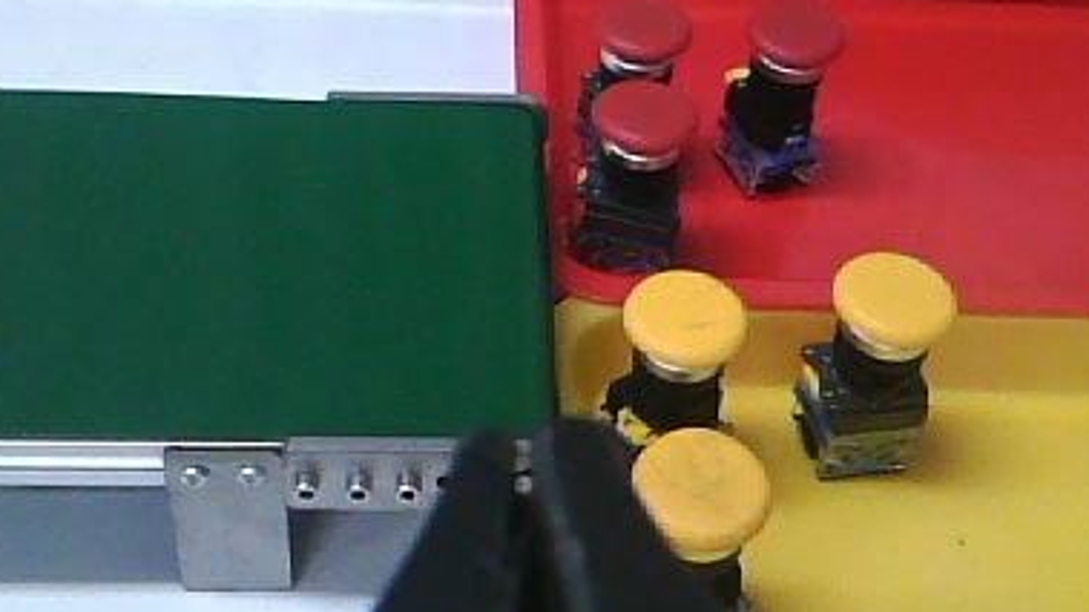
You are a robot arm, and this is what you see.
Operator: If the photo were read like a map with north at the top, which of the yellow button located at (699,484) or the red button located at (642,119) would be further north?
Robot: The red button.
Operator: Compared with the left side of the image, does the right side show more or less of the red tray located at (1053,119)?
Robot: More.
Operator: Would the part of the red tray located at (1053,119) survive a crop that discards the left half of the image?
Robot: Yes.
